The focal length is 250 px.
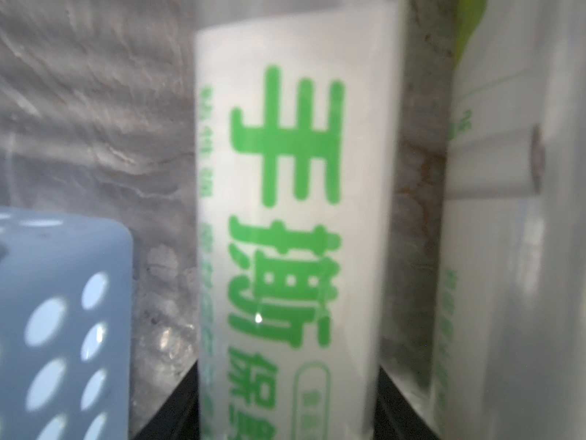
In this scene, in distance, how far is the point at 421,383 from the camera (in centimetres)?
10.2

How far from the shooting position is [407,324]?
0.325 ft

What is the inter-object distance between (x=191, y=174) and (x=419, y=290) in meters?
0.096

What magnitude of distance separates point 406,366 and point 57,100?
159 millimetres

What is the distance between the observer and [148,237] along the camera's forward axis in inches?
3.56

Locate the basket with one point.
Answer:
(112,253)

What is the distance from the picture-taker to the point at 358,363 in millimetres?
63

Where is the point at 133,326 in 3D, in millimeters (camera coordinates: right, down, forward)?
(-62, 38, 95)

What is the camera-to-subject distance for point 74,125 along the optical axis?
84 millimetres

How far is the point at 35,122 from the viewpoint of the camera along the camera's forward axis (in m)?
0.083

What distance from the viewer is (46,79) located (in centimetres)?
8.1

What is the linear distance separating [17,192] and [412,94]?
0.144 meters

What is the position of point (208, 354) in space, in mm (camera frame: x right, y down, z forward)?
(-22, 32, 62)

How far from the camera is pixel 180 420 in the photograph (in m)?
0.060
